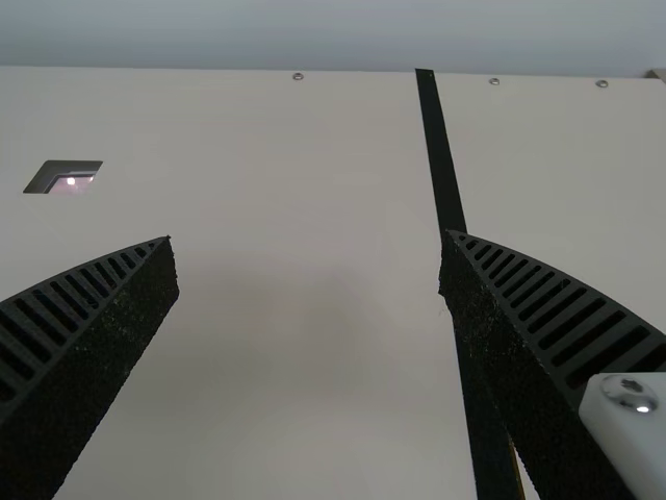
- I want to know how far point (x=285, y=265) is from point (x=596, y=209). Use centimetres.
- ~30.4 centimetres
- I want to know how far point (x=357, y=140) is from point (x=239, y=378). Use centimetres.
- ~28.7 centimetres
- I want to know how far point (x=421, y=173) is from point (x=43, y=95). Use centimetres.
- ~48.4 centimetres
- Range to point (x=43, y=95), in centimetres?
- ~51.4 centimetres
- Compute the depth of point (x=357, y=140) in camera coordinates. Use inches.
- ~18.0 inches
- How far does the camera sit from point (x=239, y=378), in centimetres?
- ~28.9 centimetres
